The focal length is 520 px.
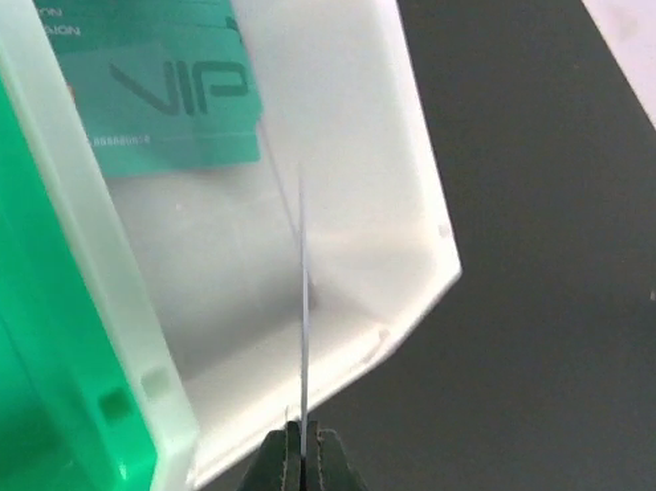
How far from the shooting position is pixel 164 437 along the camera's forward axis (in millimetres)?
115

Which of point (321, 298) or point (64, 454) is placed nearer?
point (64, 454)

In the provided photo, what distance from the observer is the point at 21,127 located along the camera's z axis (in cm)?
10.1

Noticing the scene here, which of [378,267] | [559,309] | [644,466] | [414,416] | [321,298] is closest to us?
[378,267]

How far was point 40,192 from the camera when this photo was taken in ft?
0.336

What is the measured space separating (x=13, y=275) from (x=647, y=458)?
1.833 feet

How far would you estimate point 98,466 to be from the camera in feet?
0.410

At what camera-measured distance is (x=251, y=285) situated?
0.719 ft

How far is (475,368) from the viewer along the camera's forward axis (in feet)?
1.052

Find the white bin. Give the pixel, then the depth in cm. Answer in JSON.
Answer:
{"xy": [404, 154], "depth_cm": 17.8}

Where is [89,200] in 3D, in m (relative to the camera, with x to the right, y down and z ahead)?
(-0.050, -0.009, 0.107)

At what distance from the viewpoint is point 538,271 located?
370 millimetres

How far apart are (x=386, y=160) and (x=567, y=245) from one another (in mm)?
266

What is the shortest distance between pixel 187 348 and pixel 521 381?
24.6 centimetres

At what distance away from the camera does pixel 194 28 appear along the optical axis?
0.659 feet

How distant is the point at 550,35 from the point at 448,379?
0.260m

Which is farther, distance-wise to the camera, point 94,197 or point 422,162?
point 422,162

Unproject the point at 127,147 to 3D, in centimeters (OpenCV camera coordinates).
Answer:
(-7.1, -3.5, 18.3)
